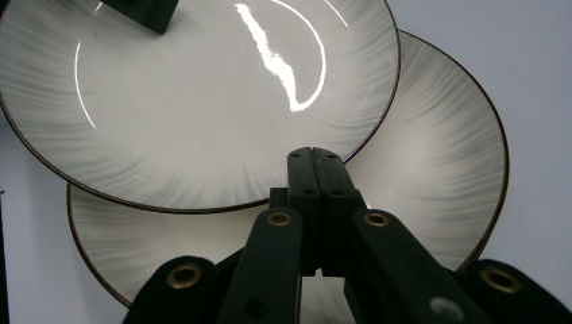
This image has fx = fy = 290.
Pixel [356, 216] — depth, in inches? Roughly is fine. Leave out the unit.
3

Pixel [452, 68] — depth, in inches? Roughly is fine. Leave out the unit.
5

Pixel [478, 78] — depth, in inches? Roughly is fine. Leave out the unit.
8

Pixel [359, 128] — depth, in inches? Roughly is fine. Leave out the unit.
6

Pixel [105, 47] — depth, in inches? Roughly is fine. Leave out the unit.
6

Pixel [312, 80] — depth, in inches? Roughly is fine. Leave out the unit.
7

